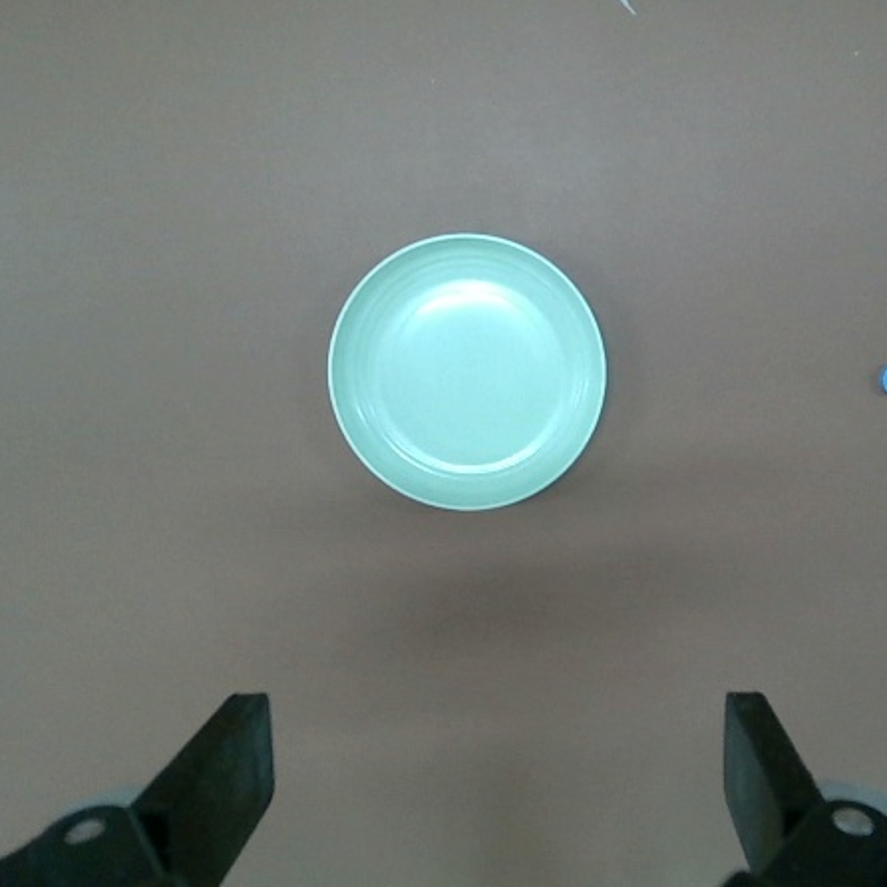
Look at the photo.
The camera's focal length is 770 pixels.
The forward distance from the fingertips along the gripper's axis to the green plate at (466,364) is 41.1 cm.
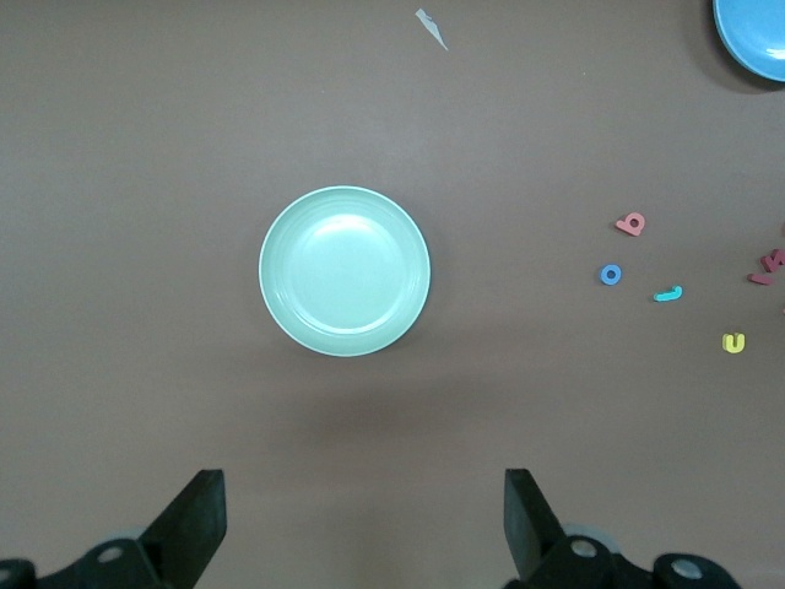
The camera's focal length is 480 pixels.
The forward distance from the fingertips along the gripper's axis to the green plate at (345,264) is 41.0 cm.
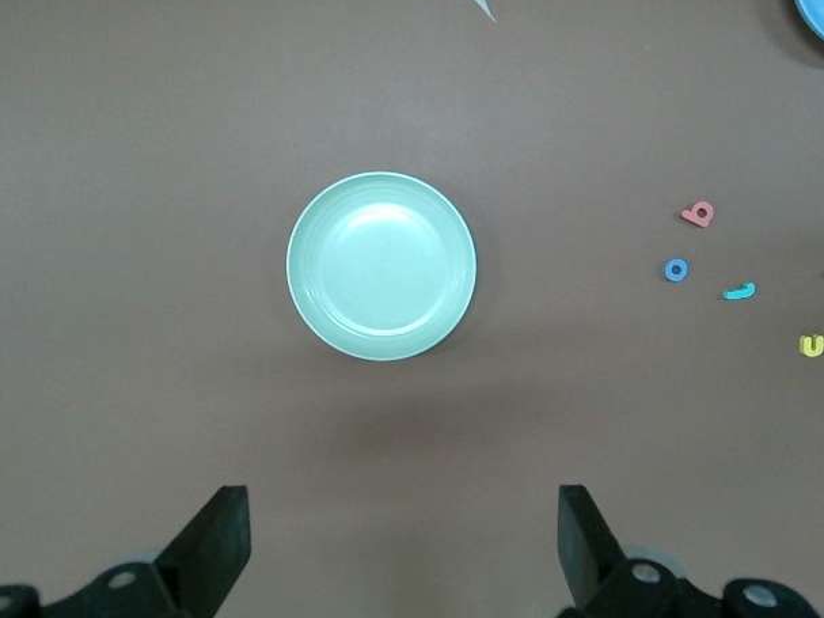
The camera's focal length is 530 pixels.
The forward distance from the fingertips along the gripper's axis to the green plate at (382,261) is 41.1 cm.
